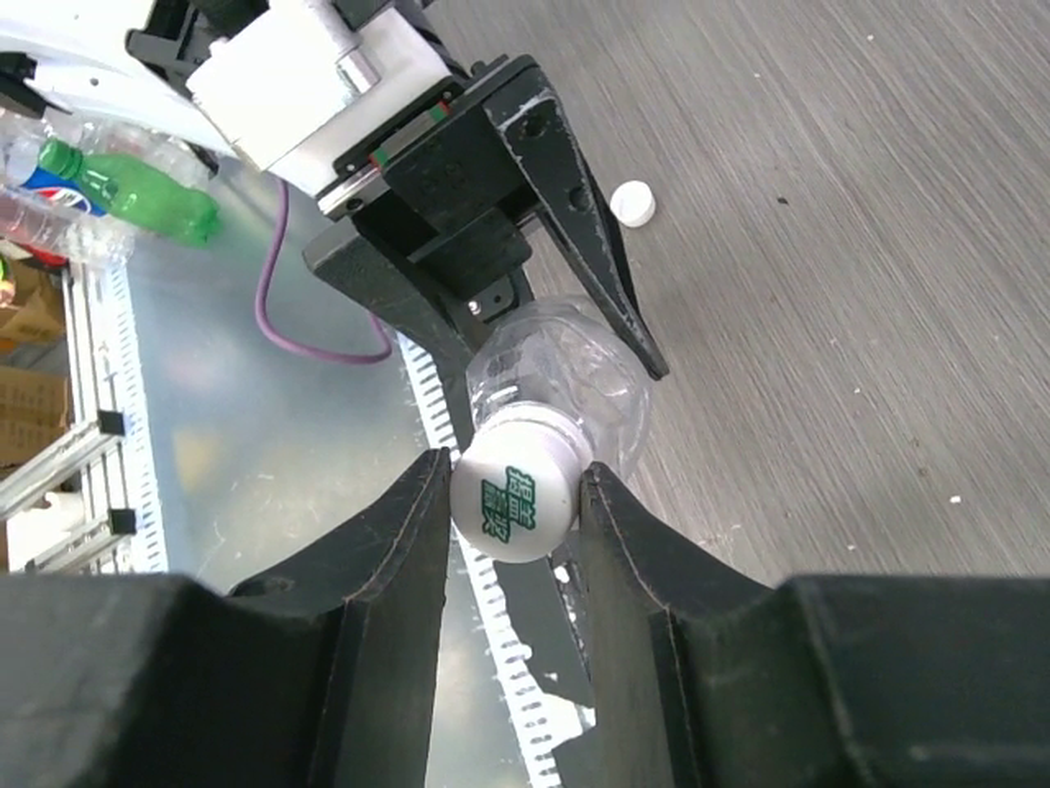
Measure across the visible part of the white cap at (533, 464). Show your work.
Physical size ≈ 3.6 cm
Edges: (479, 550), (564, 416)
Size in the image = sqrt((564 - 479)^2 + (550 - 416)^2) = 159 px
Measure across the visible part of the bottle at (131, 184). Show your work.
Physical size ≈ 5.8 cm
Edges: (116, 216), (142, 163)
Size in the image = sqrt((142 - 116)^2 + (216 - 163)^2) = 59 px
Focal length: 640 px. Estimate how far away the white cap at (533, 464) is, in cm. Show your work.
Depth = focal length * physical size / size in the image = 640 * 3.6 / 159 = 14.5 cm
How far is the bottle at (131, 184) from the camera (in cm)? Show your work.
Depth = focal length * physical size / size in the image = 640 * 5.8 / 59 = 62.9 cm
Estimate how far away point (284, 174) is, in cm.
20.5
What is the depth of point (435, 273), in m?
0.262
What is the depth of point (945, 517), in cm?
36.1
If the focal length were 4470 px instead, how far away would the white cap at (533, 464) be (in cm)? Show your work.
Depth = focal length * physical size / size in the image = 4470 * 3.6 / 159 = 101.2 cm
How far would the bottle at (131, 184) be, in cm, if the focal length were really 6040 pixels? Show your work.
Depth = focal length * physical size / size in the image = 6040 * 5.8 / 59 = 593.8 cm
